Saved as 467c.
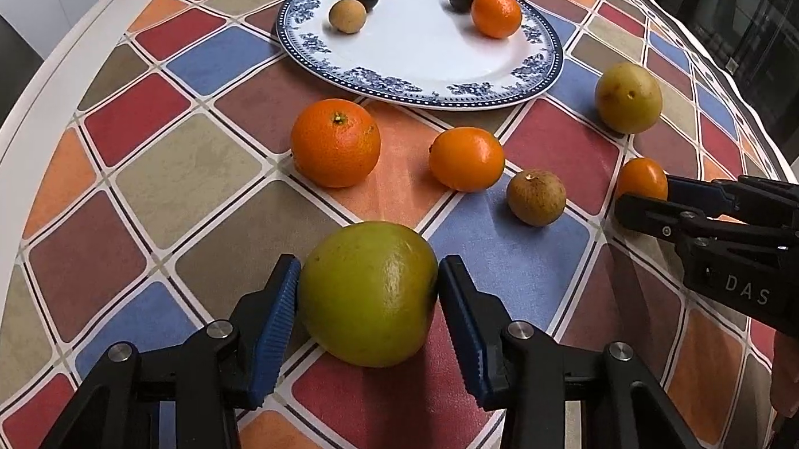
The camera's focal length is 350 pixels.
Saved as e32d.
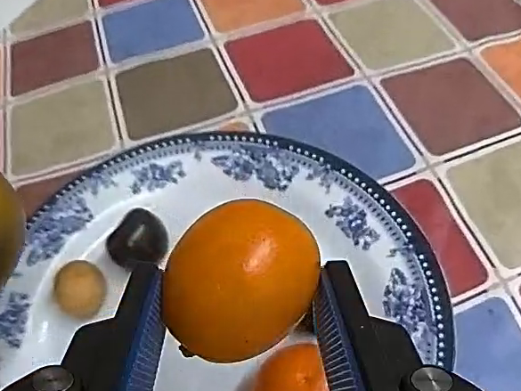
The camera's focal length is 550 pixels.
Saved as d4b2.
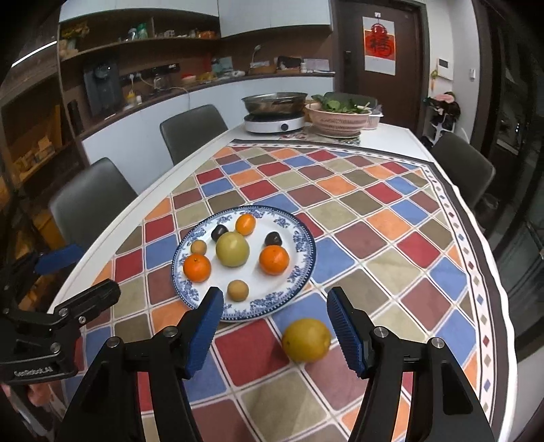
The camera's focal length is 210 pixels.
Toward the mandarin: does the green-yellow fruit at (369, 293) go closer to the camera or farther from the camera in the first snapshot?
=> farther
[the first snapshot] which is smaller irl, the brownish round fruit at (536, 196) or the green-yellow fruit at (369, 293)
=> brownish round fruit
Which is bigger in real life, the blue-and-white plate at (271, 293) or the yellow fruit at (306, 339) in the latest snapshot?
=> blue-and-white plate
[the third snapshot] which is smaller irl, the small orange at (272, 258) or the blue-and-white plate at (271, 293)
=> small orange
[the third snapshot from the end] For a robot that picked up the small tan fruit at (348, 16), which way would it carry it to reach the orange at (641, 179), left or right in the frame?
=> right
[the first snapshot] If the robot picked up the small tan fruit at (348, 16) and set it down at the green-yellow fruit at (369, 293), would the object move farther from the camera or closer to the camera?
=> closer
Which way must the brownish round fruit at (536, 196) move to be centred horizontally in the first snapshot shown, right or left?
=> left
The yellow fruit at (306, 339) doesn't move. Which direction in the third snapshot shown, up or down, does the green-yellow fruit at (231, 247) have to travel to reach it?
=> down
